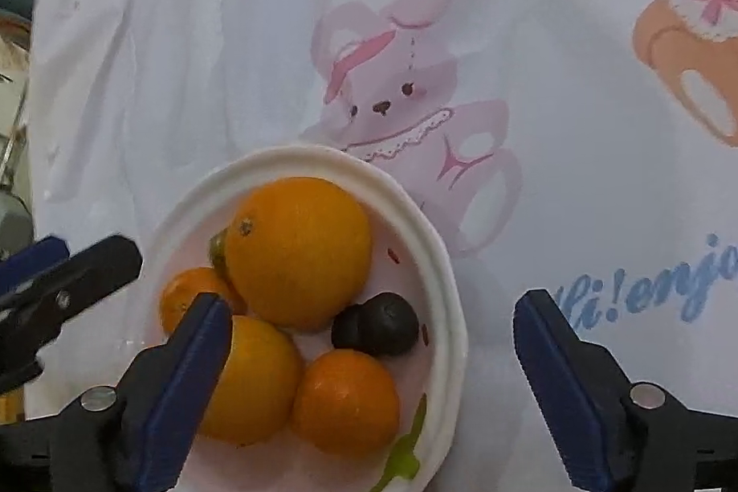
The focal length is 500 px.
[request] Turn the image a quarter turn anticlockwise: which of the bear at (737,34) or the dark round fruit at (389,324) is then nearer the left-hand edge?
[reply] the bear
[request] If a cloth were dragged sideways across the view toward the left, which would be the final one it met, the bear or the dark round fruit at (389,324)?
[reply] the dark round fruit
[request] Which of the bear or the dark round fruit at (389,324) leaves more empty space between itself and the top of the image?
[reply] the dark round fruit
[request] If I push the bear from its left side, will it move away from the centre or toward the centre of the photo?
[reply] away from the centre
